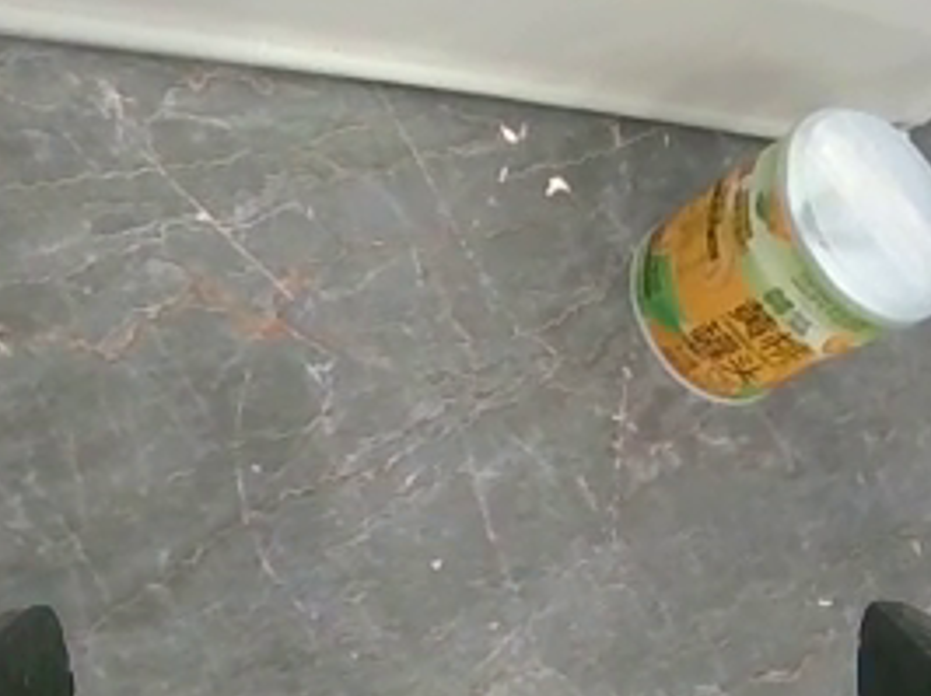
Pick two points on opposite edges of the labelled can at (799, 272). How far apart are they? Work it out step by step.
Real size ≈ 7.1 cm
Opposite edges: (744, 161), (841, 355)
Size in pixels = √((841 − 744)² + (355 − 161)²) = 217 px
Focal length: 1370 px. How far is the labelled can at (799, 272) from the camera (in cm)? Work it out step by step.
Depth = focal length × real size ÷ size in pixels = 1370 × 7.1 ÷ 217 = 44.8 cm
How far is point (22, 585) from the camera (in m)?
0.349
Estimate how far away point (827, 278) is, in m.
0.424
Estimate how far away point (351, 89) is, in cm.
45.4
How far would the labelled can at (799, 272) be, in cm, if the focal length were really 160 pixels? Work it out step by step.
Depth = focal length × real size ÷ size in pixels = 160 × 7.1 ÷ 217 = 5.2 cm
